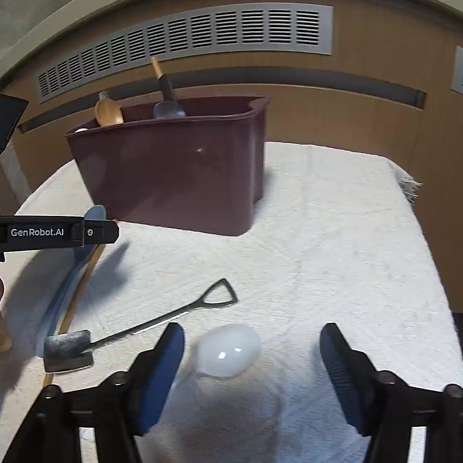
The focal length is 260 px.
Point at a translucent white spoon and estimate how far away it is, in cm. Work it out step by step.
Position in the image: (228, 350)
Edges: (196, 351), (260, 351)
Apparent span = 260 - 196 = 64 px
Real span ≈ 3.9 cm
Distance = focal length · real span / apparent span = 260 · 3.9 / 64 = 15.8 cm
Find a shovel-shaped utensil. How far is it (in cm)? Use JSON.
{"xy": [70, 352], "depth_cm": 13.9}
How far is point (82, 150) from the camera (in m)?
0.183
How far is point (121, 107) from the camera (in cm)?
21.9
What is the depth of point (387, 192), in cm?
26.8
